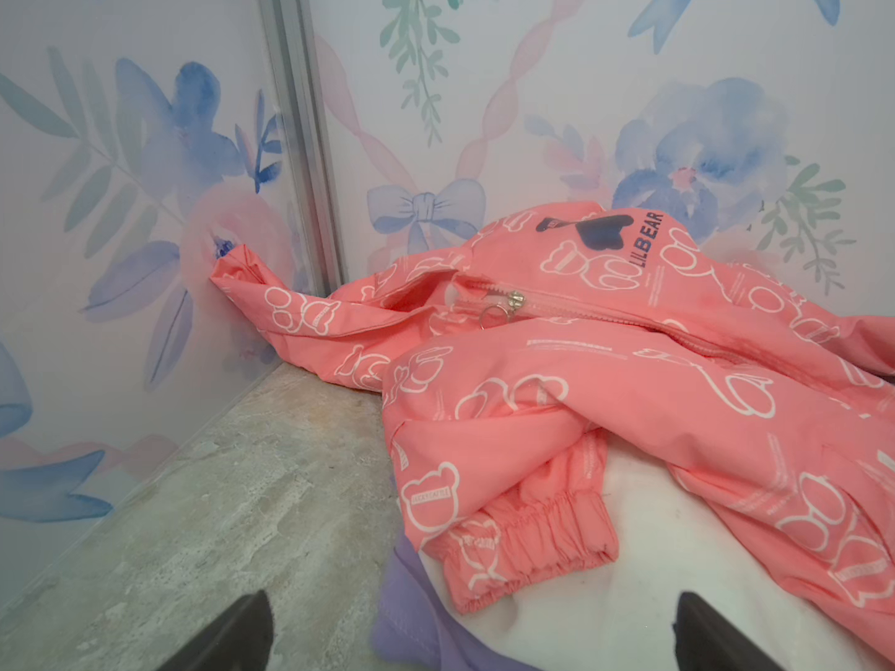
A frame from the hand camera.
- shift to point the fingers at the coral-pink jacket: 4.5cm to the right, 0.6cm up.
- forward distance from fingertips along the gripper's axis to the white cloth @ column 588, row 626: 4.5cm.
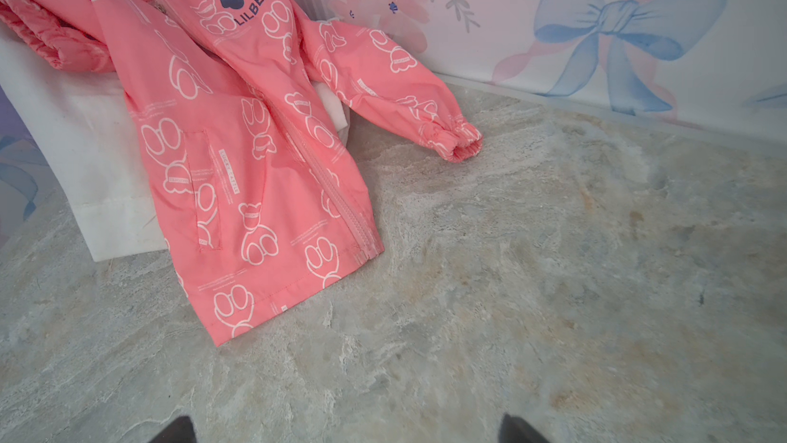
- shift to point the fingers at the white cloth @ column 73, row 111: 26.2cm to the left, 6.2cm up.
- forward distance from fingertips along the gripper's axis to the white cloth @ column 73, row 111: 27.5cm.
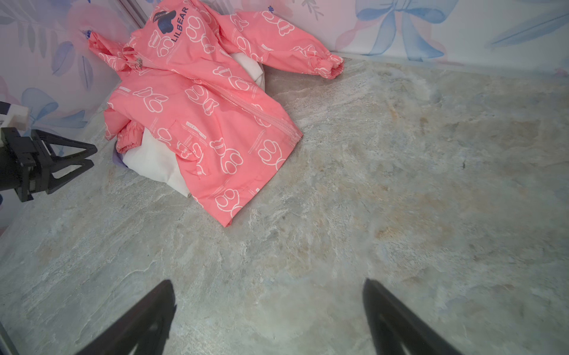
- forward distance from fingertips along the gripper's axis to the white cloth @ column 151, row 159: 28.6cm.
